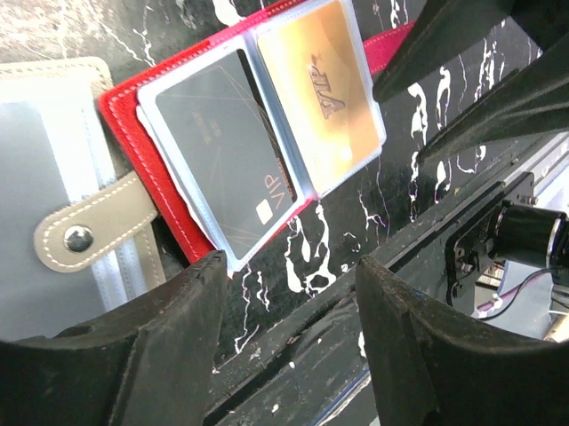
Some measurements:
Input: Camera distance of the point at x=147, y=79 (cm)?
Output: 14.7 centimeters
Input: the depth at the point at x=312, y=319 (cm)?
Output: 26.4 centimeters
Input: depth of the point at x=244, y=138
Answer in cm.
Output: 18.2 centimeters
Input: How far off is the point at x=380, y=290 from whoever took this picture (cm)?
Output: 10.5 centimeters
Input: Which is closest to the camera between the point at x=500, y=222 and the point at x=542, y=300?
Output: the point at x=500, y=222
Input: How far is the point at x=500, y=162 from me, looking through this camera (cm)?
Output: 41.4 centimeters
